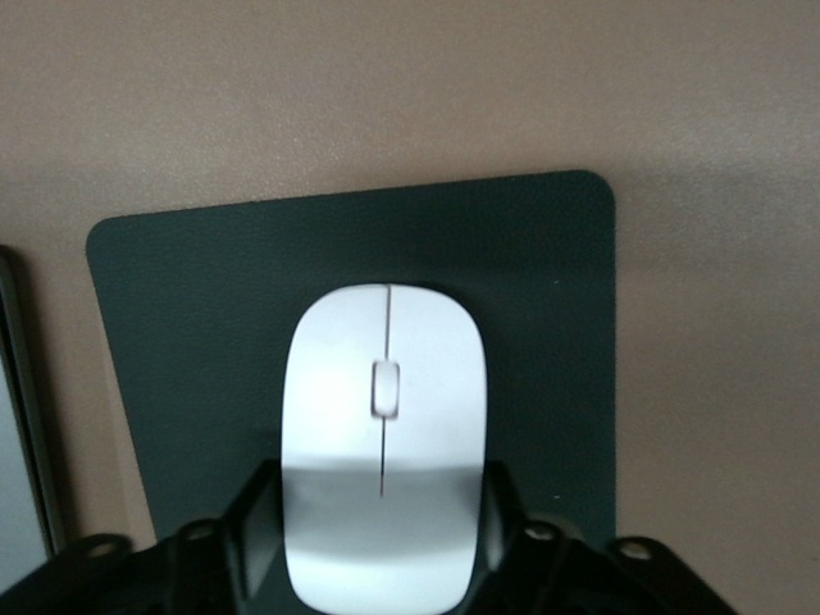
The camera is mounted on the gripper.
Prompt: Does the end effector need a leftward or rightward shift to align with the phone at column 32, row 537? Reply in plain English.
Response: Left!

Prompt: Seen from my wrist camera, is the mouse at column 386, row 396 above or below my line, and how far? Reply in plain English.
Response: Target offset 4.2 cm up.

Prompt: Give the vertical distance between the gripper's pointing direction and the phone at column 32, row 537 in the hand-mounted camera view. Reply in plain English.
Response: Roughly 1.5 cm down.

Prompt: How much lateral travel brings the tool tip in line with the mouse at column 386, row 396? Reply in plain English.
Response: 0.3 cm to the right, approximately.

